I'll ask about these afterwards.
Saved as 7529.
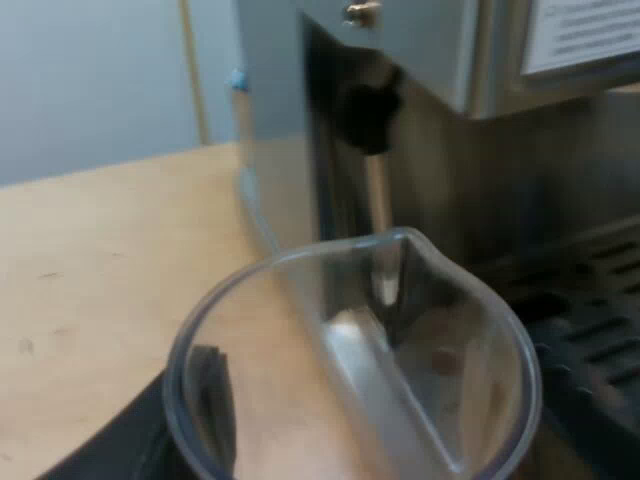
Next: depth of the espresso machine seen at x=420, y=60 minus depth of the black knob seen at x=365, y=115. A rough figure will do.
-0.08 m
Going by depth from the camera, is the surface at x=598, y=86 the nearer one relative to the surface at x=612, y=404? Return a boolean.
true
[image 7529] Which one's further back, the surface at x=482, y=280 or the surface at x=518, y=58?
the surface at x=482, y=280
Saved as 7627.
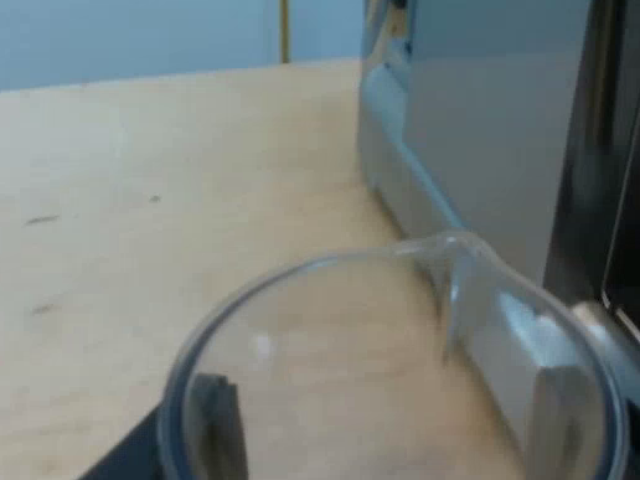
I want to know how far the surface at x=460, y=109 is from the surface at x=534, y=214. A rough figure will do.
0.05 m
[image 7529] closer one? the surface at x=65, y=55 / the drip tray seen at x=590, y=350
the drip tray seen at x=590, y=350
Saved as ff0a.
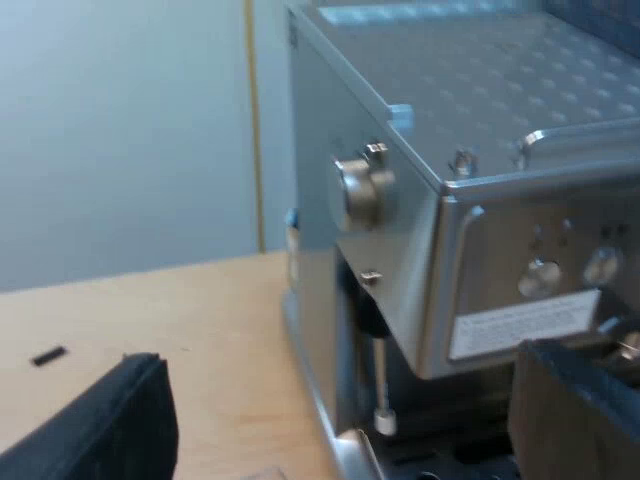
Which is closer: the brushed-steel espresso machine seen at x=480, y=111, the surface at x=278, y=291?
the brushed-steel espresso machine seen at x=480, y=111
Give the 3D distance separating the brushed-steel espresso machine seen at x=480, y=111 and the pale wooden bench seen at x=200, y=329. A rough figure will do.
0.43 m
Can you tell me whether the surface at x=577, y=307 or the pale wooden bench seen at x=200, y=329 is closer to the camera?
the surface at x=577, y=307
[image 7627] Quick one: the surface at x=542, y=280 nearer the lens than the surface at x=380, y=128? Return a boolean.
true
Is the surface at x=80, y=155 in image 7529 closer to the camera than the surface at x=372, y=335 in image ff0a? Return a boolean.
false
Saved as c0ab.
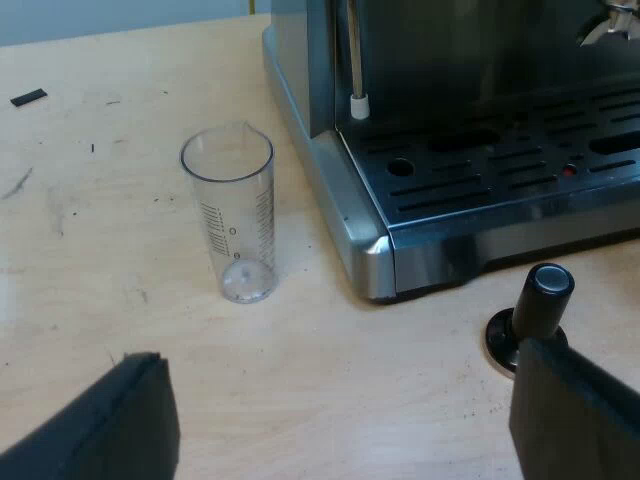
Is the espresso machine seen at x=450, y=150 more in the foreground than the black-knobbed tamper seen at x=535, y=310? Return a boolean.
false
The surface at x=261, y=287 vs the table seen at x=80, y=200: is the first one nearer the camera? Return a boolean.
true
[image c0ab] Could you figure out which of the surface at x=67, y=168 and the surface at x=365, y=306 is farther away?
the surface at x=67, y=168
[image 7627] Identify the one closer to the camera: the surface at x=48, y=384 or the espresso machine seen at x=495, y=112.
the espresso machine seen at x=495, y=112
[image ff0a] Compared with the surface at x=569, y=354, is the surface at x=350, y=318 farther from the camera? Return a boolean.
true
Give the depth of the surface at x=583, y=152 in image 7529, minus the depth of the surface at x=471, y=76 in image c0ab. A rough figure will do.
-0.10 m
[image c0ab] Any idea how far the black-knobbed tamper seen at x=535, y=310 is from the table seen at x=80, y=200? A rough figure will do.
0.35 m
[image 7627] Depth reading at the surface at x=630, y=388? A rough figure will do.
0.19 m
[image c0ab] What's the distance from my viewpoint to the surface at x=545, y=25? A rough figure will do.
0.44 m
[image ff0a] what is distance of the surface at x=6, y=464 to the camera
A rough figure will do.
0.08 m
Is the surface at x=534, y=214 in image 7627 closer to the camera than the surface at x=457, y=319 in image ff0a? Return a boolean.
true
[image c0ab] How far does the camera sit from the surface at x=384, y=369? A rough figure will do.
0.38 m
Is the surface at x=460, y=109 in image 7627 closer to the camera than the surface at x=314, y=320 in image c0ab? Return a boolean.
true
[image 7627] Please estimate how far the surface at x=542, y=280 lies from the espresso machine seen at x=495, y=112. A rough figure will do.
0.05 m
